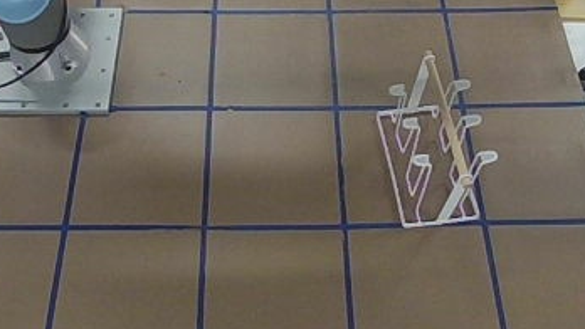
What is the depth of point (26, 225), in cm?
106.1
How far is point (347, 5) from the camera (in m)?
1.302
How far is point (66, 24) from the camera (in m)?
1.129
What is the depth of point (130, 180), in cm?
111.0
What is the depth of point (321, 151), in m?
1.131
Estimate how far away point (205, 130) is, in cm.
115.5
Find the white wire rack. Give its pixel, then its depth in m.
(434, 167), 1.110 m
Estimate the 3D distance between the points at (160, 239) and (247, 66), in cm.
38.8
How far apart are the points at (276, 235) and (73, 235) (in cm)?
34.6
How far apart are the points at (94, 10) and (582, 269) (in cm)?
103.3
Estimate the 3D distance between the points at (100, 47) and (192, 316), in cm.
56.6
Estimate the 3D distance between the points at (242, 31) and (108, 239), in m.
0.500
